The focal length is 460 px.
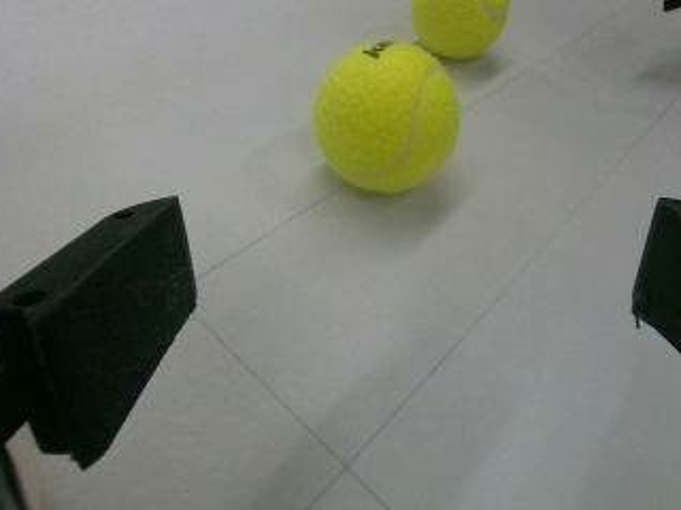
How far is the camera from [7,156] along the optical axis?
0.226 m

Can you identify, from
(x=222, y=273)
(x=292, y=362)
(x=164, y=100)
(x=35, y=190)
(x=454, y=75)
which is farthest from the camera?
(x=454, y=75)

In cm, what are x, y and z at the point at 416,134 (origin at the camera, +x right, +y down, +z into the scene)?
(3.1, -4.8, 18.4)

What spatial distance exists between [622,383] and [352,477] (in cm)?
10.5

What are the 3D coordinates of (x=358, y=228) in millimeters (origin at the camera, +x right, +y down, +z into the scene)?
(9, -12, 207)

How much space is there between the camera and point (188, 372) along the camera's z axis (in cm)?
15.8

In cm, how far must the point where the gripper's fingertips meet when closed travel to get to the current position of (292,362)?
7.6

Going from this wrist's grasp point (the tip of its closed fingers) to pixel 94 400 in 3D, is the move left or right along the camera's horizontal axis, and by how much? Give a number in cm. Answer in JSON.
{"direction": "left", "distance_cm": 5.0}

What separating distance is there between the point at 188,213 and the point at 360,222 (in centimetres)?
7.5

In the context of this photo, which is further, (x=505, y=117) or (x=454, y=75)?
(x=454, y=75)

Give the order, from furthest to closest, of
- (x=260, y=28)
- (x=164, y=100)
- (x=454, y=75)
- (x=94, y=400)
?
(x=260, y=28) > (x=454, y=75) > (x=164, y=100) > (x=94, y=400)

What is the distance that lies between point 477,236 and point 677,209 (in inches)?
5.25

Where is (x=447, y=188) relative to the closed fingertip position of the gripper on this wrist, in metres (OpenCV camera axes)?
(0.039, -0.029, 0.122)

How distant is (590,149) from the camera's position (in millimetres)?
259

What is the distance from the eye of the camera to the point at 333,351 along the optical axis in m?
0.166

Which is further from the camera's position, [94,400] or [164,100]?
[164,100]

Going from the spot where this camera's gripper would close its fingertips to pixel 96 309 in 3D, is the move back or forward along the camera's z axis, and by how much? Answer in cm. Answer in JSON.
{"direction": "back", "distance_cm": 3.8}

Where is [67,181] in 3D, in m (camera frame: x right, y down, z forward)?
(-0.120, -0.033, 0.217)

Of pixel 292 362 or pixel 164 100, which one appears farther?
pixel 164 100

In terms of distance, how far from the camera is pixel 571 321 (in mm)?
178

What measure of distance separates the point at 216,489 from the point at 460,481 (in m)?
0.072

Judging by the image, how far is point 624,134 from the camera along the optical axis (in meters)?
0.271

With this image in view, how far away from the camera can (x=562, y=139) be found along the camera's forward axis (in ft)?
0.870

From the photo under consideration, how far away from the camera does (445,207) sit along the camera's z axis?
0.720 ft

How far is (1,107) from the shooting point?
0.251m

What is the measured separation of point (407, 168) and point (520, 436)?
0.111 m

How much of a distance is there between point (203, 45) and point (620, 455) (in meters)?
0.320
